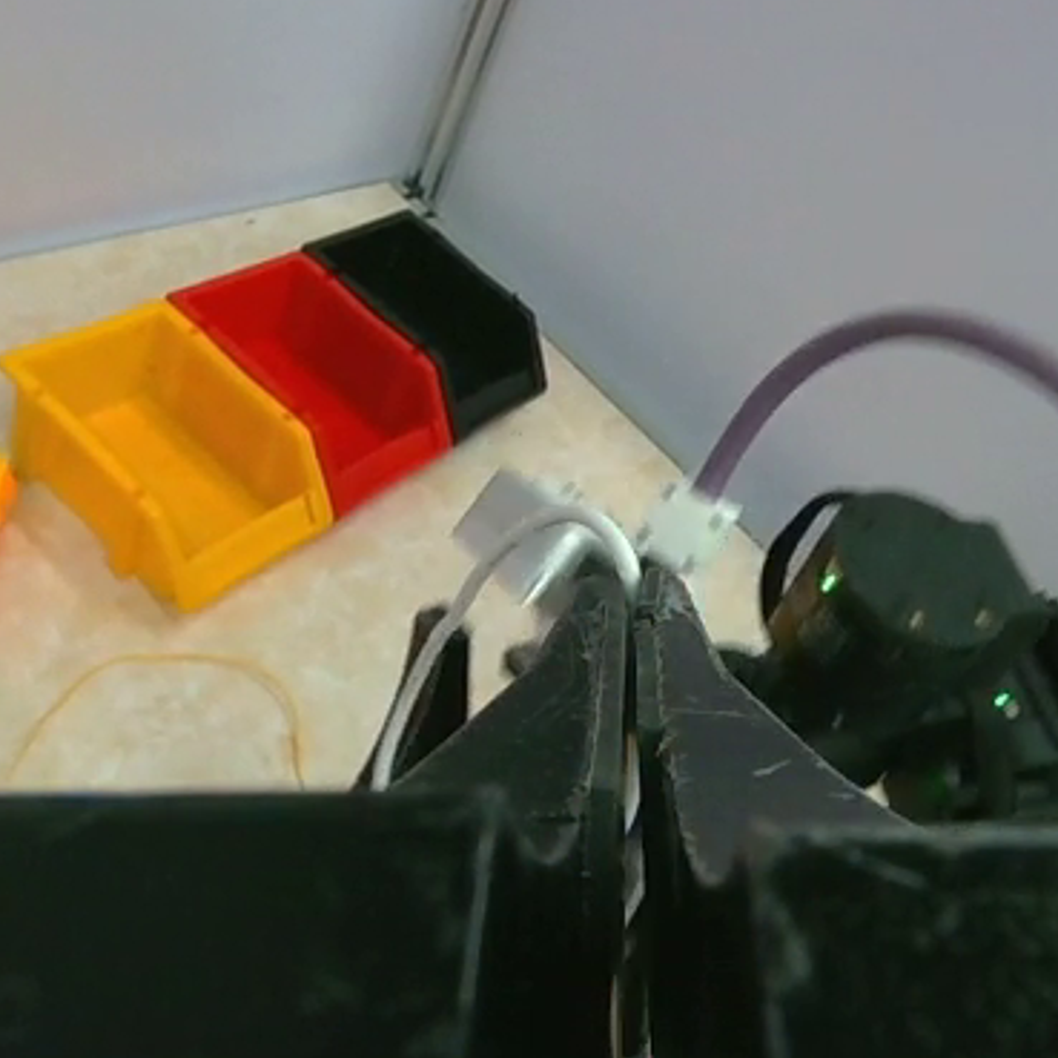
Would a person carrying the black bin located at (425, 288) over to the yellow bin located at (190, 471) have to move it toward the right or the left side of the photo?
left
On the screen, which way vertically is the yellow bin located at (190, 471) from the black bin located at (425, 288)? Up or down?
down
Is the yellow bin located at (190, 471) thinner than 5 centimeters across? Yes or no?
no
